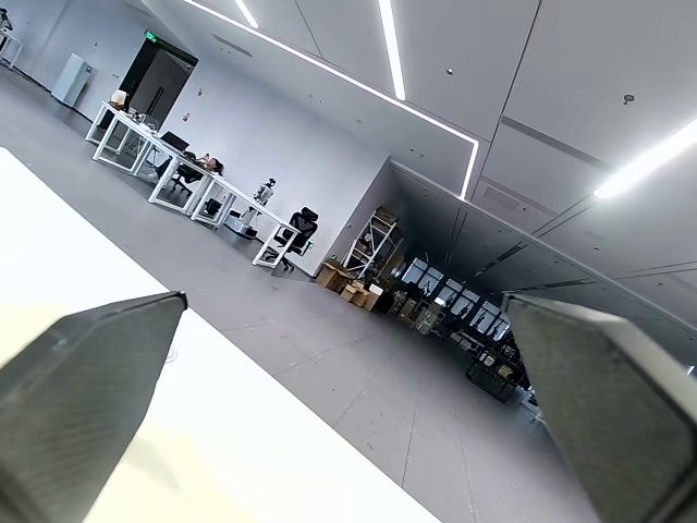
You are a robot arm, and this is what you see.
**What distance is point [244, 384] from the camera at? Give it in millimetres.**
about 434 mm

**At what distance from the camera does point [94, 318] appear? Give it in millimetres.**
about 63 mm

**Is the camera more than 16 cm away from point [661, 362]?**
no

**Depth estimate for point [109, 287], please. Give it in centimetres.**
about 45.6 cm

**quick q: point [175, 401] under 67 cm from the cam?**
yes

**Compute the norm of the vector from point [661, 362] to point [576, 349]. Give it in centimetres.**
about 1.5 cm

